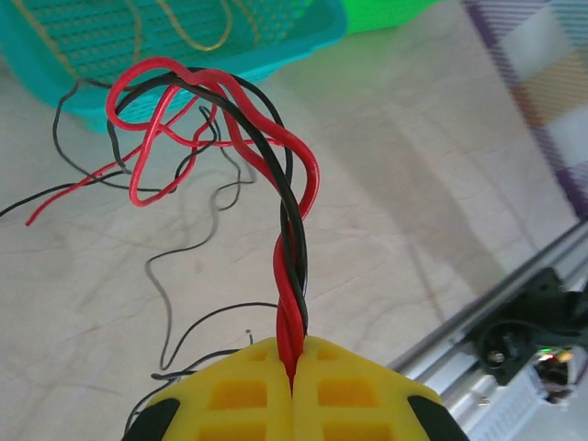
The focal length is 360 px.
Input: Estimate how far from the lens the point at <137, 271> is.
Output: 29.1 cm.
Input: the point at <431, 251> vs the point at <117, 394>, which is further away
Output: The farther one is the point at <431, 251>.
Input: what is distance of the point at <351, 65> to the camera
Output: Somewhere near 46.0 cm.
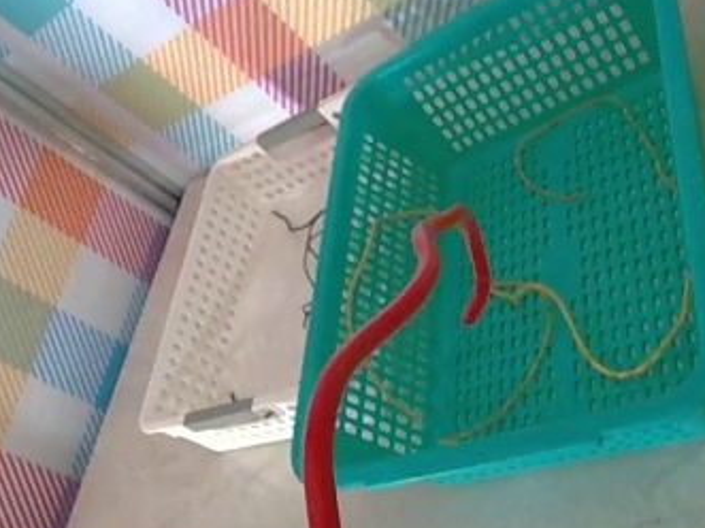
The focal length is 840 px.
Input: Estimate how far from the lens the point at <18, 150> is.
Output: 96.4 cm.
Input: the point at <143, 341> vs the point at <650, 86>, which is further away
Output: The farther one is the point at <143, 341>.
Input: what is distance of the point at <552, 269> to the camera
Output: Somewhere near 57.9 cm.
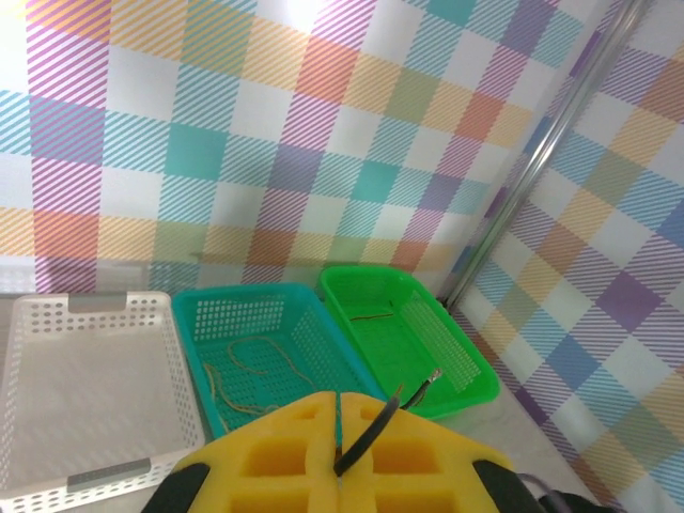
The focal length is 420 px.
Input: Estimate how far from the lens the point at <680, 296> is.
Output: 72.7 cm.
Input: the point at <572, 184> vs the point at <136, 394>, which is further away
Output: The farther one is the point at <572, 184>.
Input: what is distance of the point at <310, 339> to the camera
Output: Somewhere near 77.1 cm.
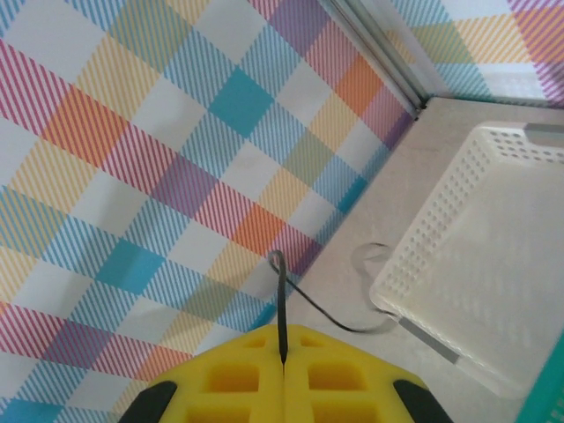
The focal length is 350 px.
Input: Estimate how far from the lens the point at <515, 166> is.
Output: 49.3 cm.
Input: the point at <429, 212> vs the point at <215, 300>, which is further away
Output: The farther one is the point at <215, 300>.
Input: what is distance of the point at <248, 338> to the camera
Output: Somewhere near 8.2 cm.
